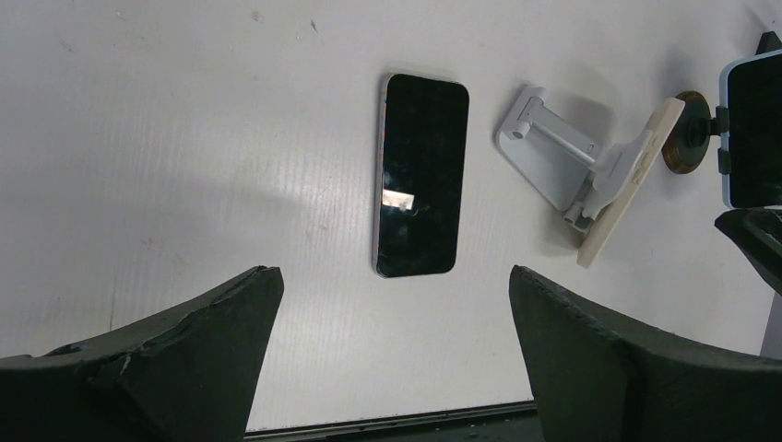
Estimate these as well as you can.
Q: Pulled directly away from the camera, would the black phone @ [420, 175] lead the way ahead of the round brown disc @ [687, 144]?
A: no
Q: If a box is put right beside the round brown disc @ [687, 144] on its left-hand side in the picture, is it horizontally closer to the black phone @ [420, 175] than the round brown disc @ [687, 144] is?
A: yes
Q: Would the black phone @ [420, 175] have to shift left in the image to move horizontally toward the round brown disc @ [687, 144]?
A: no
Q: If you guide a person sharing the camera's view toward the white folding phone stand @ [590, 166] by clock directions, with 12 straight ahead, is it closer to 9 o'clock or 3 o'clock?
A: 3 o'clock
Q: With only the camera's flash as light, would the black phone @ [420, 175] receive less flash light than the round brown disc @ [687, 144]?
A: no
